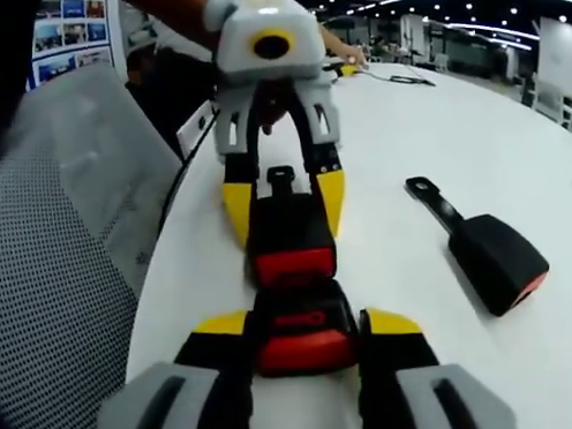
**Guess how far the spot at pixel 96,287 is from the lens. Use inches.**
6.5 inches

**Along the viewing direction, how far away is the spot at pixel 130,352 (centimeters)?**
11.2 centimeters

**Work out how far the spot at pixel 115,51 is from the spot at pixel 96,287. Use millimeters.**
2199 millimeters

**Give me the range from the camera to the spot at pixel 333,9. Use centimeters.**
433.4 centimeters

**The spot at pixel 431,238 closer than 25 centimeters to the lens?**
yes

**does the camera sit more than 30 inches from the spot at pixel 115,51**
yes

